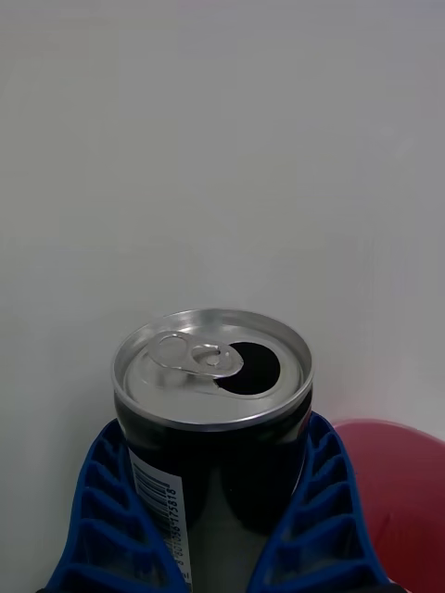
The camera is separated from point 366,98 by 0.23 meters.
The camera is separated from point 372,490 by 0.35 meters.
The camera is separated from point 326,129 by 0.23 meters.
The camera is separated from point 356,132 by 0.23 meters.
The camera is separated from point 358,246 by 0.26 meters.
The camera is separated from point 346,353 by 0.30 meters.
